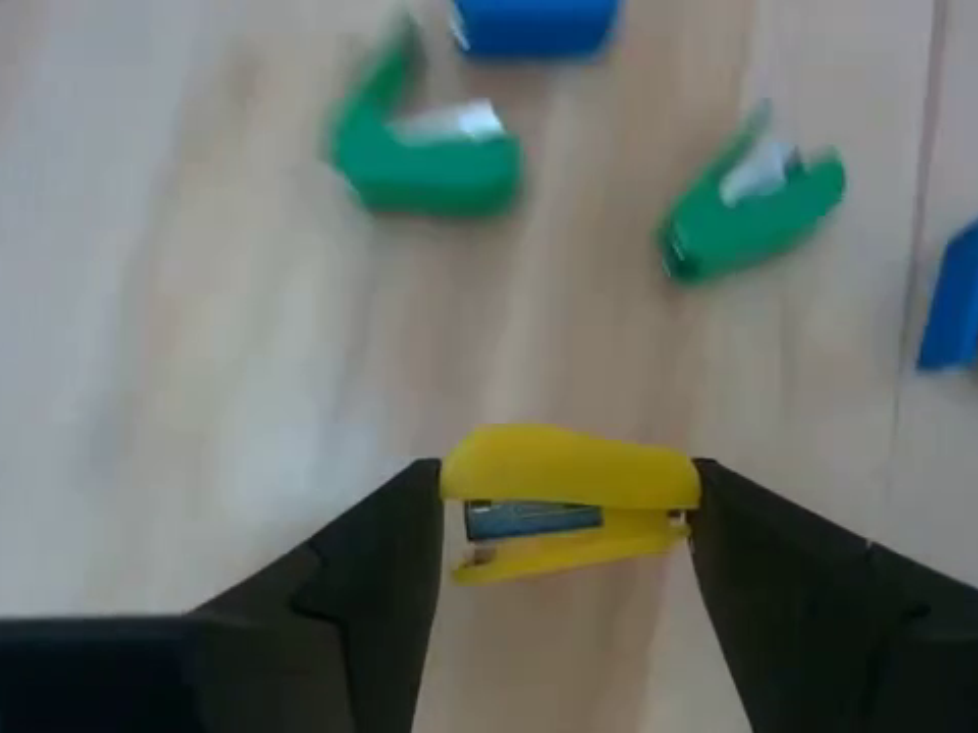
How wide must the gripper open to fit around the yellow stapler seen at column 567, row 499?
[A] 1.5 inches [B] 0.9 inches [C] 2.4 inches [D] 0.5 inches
[B] 0.9 inches
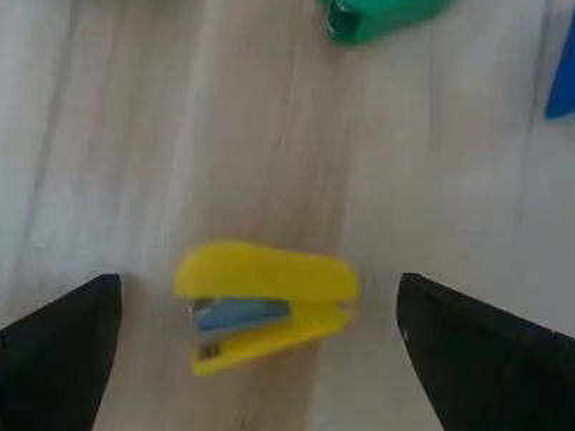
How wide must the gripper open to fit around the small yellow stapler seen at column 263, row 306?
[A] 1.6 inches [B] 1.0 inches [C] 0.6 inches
[B] 1.0 inches
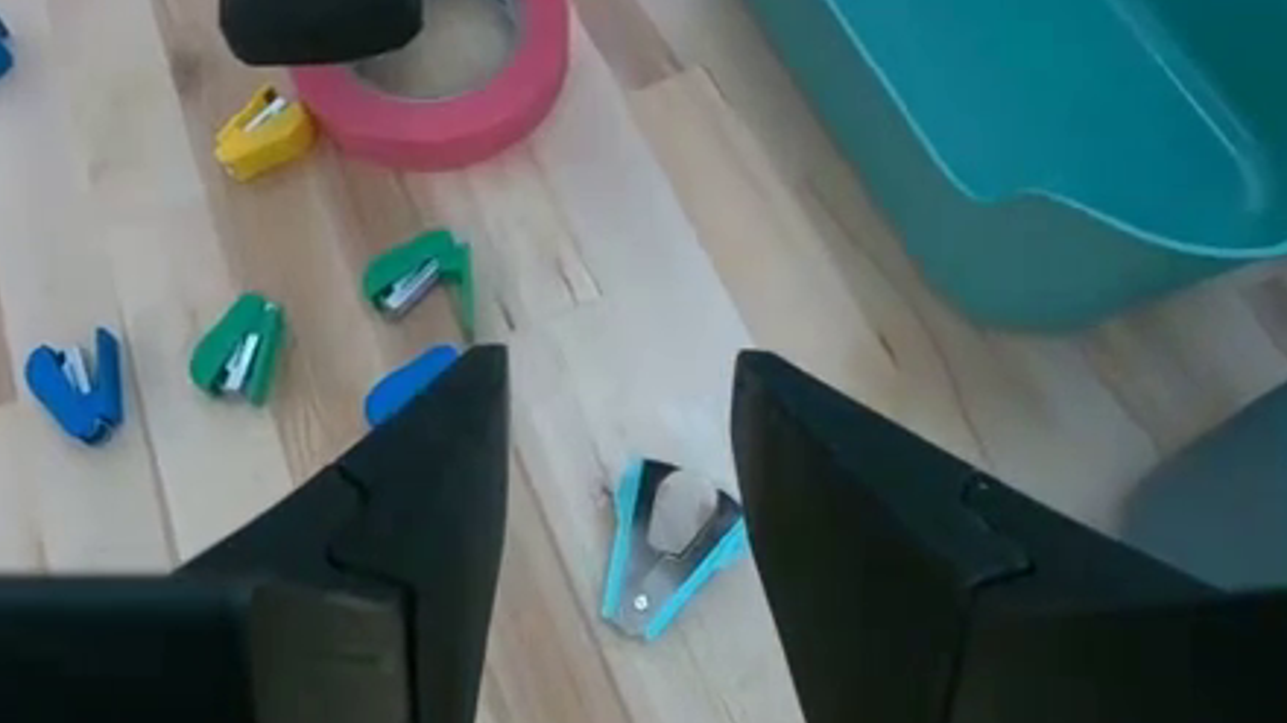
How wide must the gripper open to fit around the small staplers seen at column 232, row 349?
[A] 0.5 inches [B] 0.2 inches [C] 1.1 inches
[C] 1.1 inches
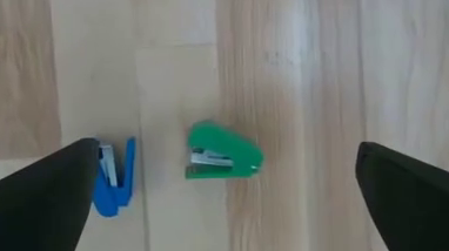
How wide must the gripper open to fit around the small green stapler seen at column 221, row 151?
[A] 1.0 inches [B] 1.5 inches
[A] 1.0 inches
